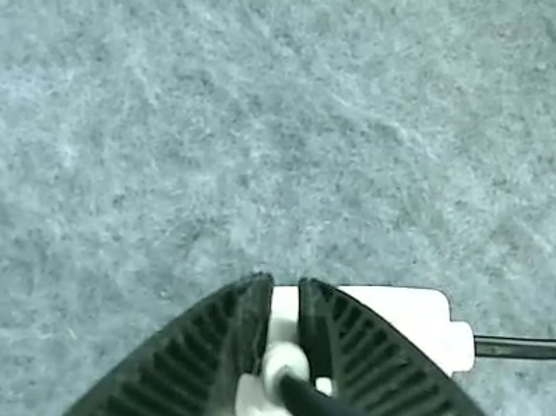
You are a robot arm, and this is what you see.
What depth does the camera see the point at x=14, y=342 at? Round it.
15 centimetres
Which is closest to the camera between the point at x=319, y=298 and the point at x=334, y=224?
The point at x=319, y=298
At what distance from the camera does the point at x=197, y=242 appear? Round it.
16 centimetres
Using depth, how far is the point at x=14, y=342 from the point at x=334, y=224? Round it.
8 centimetres
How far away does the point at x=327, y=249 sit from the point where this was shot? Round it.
16 centimetres
